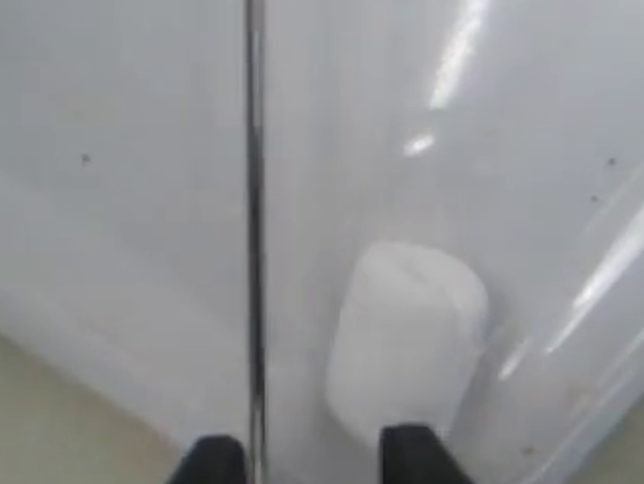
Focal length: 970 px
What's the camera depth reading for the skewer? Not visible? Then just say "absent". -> 14.0 centimetres.
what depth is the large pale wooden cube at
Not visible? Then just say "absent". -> absent
